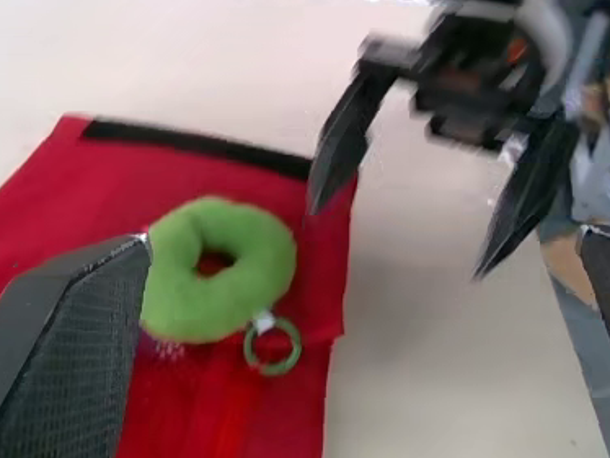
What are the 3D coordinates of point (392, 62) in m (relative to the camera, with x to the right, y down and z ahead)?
(0.038, -0.073, 0.276)

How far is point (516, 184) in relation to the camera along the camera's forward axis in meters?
0.255

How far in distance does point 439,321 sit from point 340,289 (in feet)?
0.176

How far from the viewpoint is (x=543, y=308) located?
0.338m

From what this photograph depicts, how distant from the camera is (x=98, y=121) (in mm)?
414

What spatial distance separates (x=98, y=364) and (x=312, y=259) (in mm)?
249

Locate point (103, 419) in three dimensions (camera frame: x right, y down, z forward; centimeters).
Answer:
(-2.5, 2.4, 8.2)

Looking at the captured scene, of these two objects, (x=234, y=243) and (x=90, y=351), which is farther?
(x=234, y=243)

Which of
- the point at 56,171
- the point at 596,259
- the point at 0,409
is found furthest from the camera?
the point at 56,171

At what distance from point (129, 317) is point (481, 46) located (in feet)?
0.688

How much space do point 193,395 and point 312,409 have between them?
0.050 m

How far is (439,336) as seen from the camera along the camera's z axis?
1.037 feet

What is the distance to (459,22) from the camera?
256 mm

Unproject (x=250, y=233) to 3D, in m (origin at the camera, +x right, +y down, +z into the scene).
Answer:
(-0.025, 0.002, 0.298)

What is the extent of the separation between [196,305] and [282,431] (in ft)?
0.204

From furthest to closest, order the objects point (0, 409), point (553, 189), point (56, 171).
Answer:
1. point (56, 171)
2. point (553, 189)
3. point (0, 409)

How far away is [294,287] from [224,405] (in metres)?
0.068

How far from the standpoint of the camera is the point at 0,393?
0.060 metres

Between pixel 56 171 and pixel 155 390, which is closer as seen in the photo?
pixel 155 390

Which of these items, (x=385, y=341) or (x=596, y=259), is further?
(x=385, y=341)

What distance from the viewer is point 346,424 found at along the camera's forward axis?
27.8 centimetres

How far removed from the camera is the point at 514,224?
244 mm

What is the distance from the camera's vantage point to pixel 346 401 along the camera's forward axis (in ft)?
0.937
